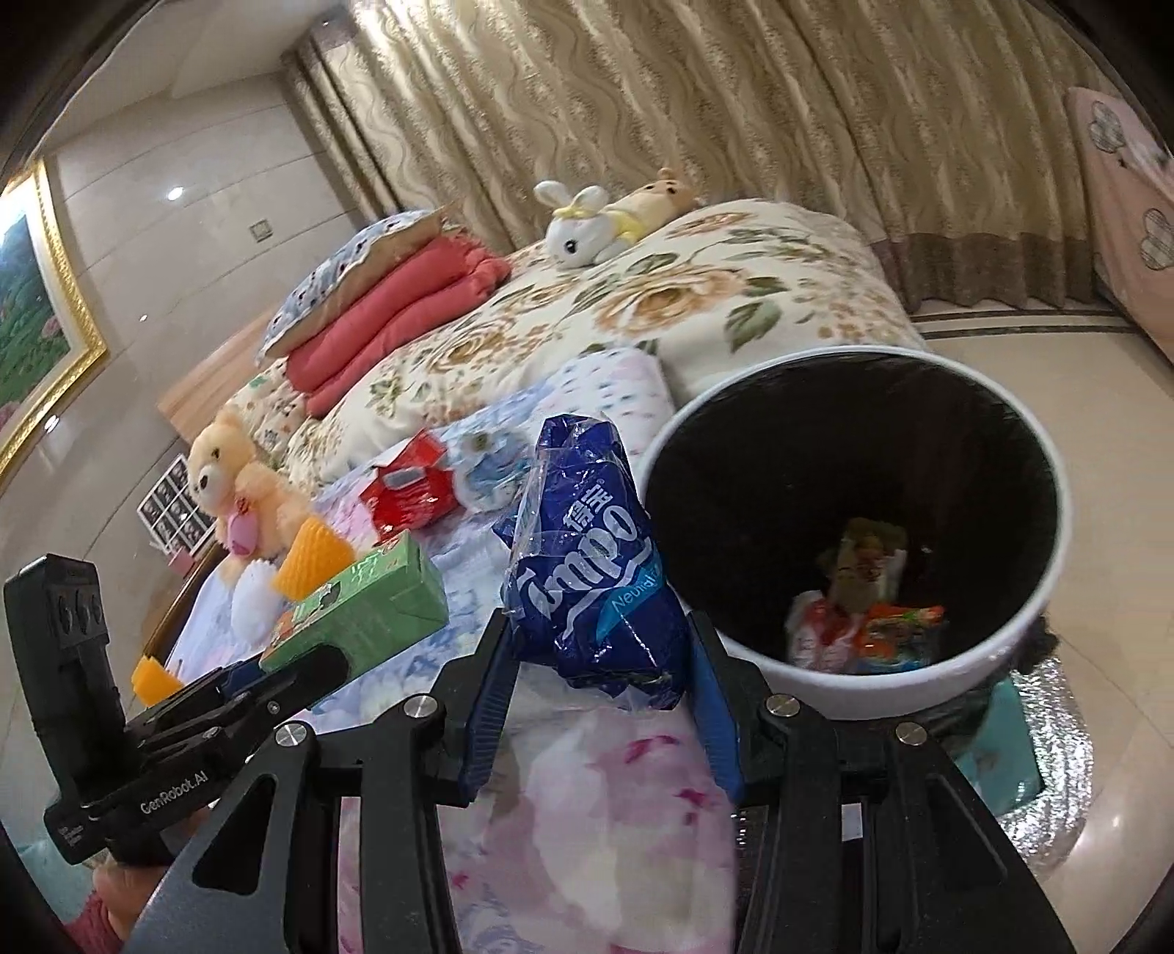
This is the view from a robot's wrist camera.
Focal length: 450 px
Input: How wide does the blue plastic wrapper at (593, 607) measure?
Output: roughly 42 millimetres
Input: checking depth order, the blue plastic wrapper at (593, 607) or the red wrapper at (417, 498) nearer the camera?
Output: the blue plastic wrapper
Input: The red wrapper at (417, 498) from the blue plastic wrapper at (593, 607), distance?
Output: roughly 262 millimetres
